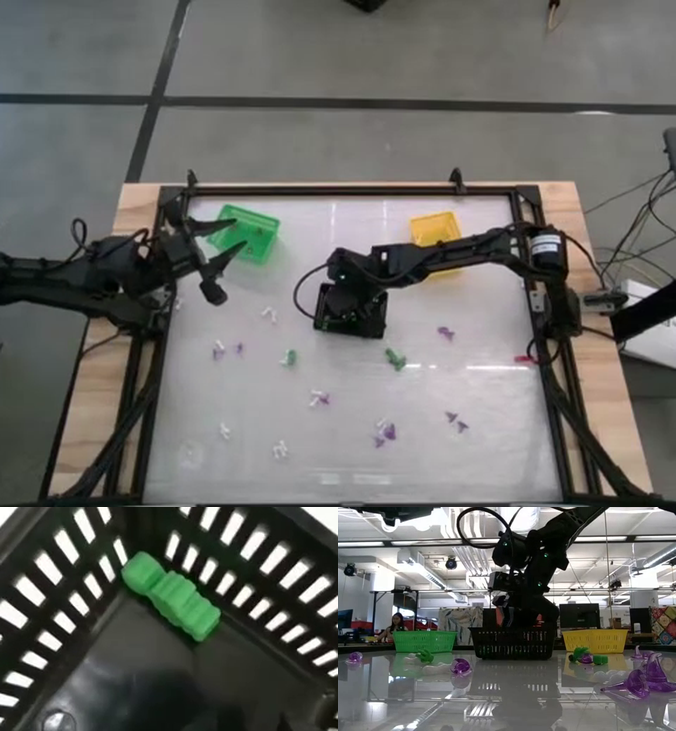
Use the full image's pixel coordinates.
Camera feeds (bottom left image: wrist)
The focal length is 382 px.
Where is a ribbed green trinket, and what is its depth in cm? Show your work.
Location: (172, 597)
Endpoints: (130, 558), (213, 630)
Apparent size = √((213 - 130)² + (630 - 558)²) = 110 px
Physical size ≈ 3.5 cm
Distance from the camera = focal length × physical size / apparent size = 382 × 3.5 / 110 = 12.2 cm
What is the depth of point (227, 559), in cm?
11.1
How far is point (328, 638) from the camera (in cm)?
11.6
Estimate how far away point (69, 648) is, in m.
0.121
